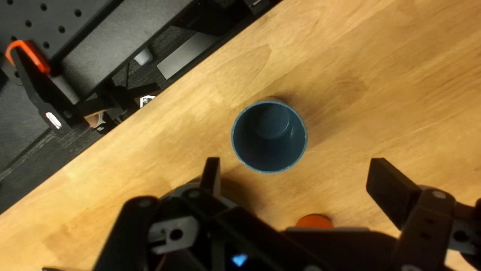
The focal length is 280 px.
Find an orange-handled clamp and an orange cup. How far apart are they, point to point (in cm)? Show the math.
Orange-handled clamp: pixel (28, 57), depth ≈ 28.1 cm
Orange cup: pixel (314, 221), depth ≈ 37.8 cm
Gap in the image plane ≈ 37.4 cm
Depth gap = 37.8 - 28.1 = 9.7 cm
Total distance = √(gap in the image plane² + depth gap²) = √(37.4² + 9.7²) = 38.6 cm
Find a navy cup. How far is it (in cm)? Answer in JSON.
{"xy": [269, 136], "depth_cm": 36.7}
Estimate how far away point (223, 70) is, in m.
0.35
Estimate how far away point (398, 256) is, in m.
0.07
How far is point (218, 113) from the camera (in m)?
0.37
